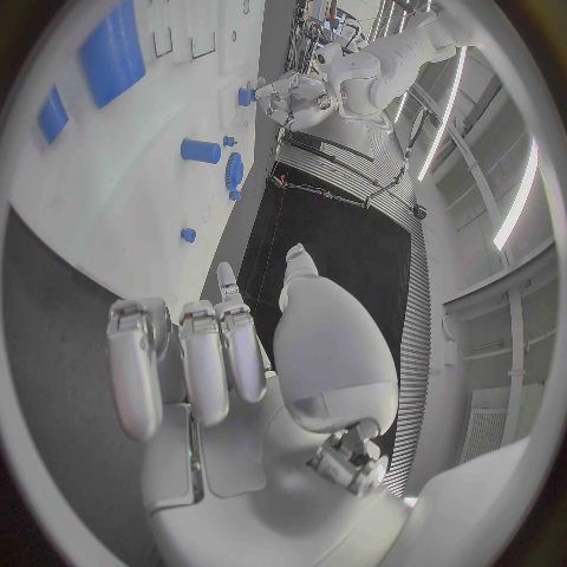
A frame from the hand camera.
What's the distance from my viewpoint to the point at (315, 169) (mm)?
Somewhere near 1051 millimeters.
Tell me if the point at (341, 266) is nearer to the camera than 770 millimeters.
No.
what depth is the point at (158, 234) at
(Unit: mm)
Around 120 millimeters.
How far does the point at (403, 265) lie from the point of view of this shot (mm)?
I'd say 1076 millimeters.
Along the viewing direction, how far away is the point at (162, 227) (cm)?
12.3 centimeters from the camera.
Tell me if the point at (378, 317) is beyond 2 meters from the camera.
No.
